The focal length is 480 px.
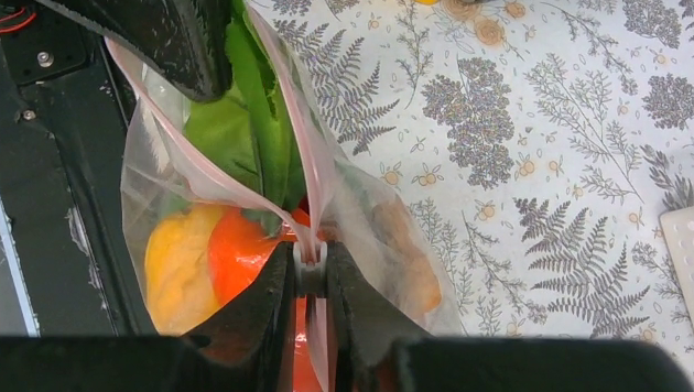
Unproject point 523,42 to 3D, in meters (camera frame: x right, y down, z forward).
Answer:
(0.176, -0.154, 0.488)

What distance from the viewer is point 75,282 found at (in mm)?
392

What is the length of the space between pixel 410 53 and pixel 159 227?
0.341 m

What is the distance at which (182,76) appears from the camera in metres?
0.137

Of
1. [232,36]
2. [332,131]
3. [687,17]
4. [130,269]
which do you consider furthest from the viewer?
[687,17]

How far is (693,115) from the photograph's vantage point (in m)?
0.494

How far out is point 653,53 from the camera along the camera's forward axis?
0.502 m

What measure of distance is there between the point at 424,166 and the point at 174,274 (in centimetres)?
30.0

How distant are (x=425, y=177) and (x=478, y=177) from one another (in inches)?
1.98

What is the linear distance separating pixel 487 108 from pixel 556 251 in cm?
14.9

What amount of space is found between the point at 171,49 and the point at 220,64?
0.015 m

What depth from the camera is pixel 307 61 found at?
1.502ft

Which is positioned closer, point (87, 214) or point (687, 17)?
point (87, 214)

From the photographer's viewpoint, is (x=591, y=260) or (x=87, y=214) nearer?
(x=87, y=214)

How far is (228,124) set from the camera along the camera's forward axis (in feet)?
0.509

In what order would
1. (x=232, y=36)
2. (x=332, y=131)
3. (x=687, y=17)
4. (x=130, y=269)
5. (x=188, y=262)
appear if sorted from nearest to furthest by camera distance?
1. (x=232, y=36)
2. (x=188, y=262)
3. (x=130, y=269)
4. (x=332, y=131)
5. (x=687, y=17)

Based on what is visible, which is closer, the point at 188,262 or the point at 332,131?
the point at 188,262

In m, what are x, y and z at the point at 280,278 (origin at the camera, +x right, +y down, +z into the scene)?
(-0.015, 0.019, 0.107)

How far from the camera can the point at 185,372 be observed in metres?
0.032

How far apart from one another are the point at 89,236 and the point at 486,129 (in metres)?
0.377

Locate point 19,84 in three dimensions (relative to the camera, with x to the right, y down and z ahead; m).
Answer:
(-0.302, -0.103, 0.414)

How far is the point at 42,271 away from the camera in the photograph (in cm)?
39.1

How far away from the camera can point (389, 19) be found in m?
0.476
